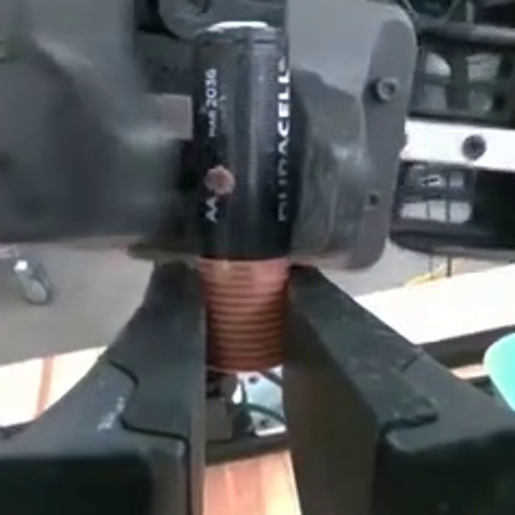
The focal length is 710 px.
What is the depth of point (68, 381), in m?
0.719
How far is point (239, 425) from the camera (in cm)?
59.3
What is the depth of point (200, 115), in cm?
10.9
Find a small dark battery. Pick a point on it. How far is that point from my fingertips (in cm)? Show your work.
Where the fingertips would meet: at (246, 300), depth ≈ 10.9 cm
Small dark battery: at (241, 120), depth ≈ 10.4 cm
Forward = object depth - fingertip depth = 10.4 - 10.9 = -0.5 cm
Right of the fingertips ≈ -0.1 cm
Down from the fingertips ≈ -2.7 cm
Total distance = sqrt(forward^2 + right^2 + down^2) = sqrt((-0.5)^2 + (-0.1)^2 + (-2.7)^2) = 2.7 cm
